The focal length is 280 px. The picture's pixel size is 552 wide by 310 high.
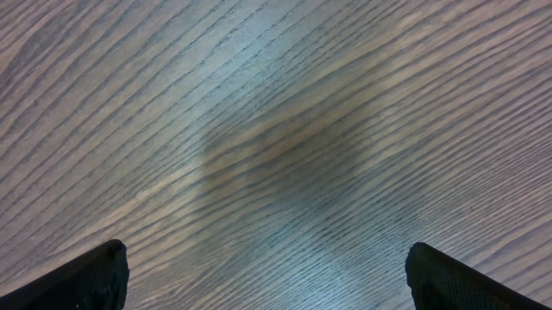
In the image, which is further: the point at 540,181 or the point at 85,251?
the point at 85,251

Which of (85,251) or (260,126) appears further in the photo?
(85,251)

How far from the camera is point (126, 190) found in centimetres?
19.2

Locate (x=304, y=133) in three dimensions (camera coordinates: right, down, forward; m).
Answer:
(0.020, -0.013, 0.180)

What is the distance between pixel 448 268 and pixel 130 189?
0.612ft

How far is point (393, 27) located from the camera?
0.165 m

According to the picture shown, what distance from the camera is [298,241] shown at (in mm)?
195

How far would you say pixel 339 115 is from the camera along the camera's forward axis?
0.176 metres

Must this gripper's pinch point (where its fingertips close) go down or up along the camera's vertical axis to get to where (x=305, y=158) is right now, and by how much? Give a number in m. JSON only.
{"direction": "up", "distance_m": 0.032}

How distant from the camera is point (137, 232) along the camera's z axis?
0.650 ft

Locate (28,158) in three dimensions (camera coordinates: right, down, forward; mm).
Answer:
(-167, 3, 189)

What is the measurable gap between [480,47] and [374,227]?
129mm

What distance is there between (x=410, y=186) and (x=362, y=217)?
0.123 ft

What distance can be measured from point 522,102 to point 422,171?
7.2 cm

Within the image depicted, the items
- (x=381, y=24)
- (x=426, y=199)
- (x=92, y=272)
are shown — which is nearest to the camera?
(x=92, y=272)

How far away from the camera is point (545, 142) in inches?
6.94

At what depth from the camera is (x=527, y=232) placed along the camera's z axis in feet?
0.623

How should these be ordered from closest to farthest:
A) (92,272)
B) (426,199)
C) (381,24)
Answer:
1. (92,272)
2. (381,24)
3. (426,199)

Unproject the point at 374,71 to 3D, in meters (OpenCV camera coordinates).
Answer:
(0.062, -0.051, 0.170)

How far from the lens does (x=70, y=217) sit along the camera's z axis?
0.197 metres

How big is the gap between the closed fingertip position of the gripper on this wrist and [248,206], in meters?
0.098

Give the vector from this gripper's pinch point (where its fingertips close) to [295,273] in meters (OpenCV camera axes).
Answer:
(0.016, 0.051, 0.106)

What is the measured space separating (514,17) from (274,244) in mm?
203

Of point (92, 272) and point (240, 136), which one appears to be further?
point (240, 136)

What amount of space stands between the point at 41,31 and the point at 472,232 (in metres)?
0.310

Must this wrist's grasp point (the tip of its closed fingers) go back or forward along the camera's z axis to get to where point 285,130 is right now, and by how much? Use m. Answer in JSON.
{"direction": "forward", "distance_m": 0.085}

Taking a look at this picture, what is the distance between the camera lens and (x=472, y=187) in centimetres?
18.4
